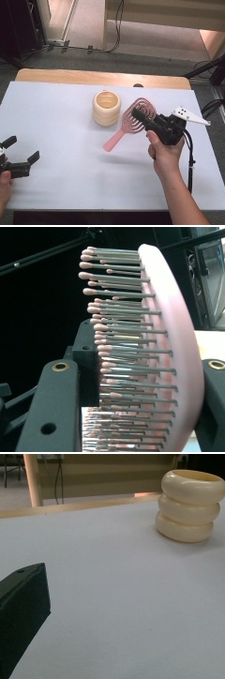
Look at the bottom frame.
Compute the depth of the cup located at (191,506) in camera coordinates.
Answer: 30.2 centimeters
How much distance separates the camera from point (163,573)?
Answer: 26.7 centimeters
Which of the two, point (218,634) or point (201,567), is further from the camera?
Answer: point (201,567)
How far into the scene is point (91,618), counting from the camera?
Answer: 20.3 centimeters
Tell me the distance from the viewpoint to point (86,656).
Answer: 17.1 centimeters
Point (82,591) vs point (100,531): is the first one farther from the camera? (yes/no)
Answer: no
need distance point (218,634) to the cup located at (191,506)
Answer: 19.5 centimeters
